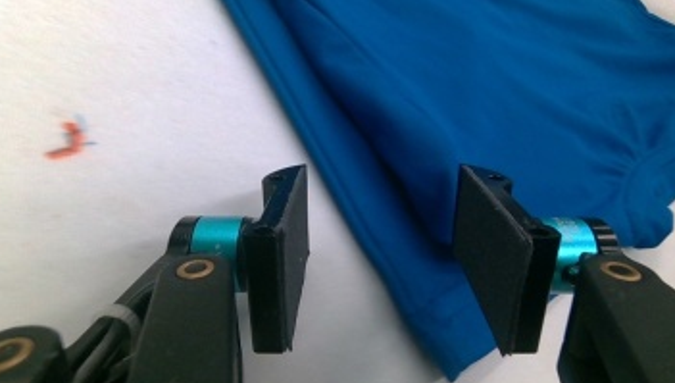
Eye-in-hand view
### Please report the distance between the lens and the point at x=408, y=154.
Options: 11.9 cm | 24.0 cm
11.9 cm

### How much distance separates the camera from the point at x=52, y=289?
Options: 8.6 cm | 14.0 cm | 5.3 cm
8.6 cm

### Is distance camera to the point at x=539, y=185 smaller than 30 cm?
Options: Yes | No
Yes

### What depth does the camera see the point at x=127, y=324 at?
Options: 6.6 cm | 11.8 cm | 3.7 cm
6.6 cm

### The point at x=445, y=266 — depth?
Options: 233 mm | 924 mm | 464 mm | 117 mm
117 mm

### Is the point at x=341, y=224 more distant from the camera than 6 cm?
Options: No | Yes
Yes

